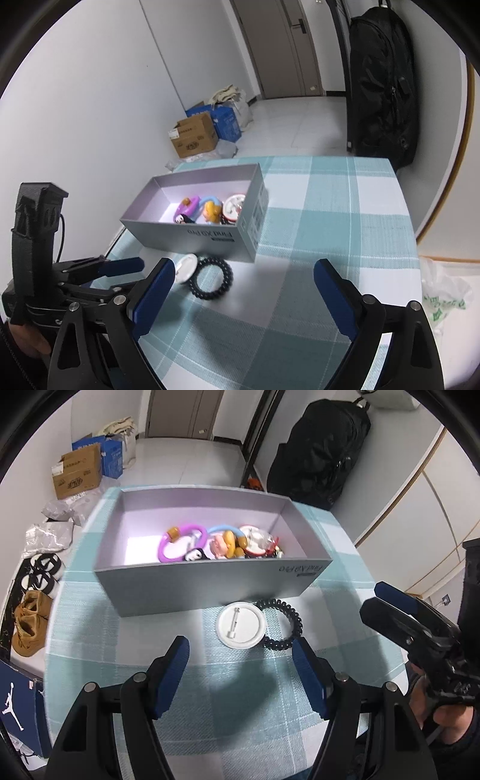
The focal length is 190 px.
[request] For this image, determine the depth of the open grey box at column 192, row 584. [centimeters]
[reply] 12.0 cm
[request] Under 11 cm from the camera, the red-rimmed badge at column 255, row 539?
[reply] no
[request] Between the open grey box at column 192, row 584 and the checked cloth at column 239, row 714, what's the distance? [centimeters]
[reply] 10.2 cm
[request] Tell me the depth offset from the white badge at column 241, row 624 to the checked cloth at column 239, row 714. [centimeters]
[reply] -3.3 cm
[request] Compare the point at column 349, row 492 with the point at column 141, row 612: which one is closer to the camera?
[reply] the point at column 141, row 612
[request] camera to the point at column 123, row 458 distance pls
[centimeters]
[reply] 83.8 cm
